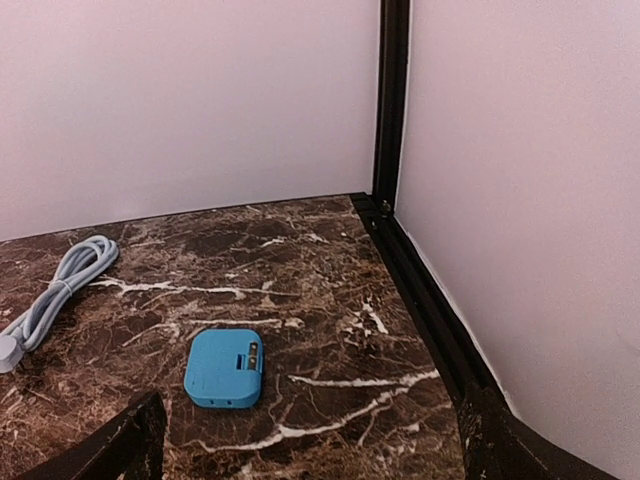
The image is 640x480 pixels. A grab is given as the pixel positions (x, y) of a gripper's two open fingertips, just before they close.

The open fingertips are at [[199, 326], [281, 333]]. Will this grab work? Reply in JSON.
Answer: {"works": false, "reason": "slips"}

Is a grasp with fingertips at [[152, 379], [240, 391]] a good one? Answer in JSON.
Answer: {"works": false, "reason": "finger_hits_object"}

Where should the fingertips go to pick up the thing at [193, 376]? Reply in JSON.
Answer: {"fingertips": [[179, 369], [277, 370]]}

